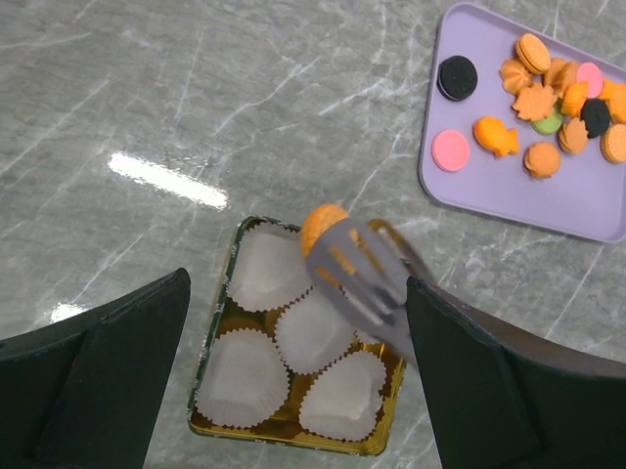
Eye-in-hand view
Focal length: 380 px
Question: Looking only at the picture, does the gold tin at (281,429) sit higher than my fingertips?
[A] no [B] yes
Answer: A

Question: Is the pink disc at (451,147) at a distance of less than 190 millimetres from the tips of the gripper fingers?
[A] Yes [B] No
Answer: B

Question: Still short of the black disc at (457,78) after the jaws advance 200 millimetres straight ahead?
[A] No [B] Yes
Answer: B

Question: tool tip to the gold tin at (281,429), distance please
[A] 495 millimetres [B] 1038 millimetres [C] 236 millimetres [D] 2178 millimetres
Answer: C

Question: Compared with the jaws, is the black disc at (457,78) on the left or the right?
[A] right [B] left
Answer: A

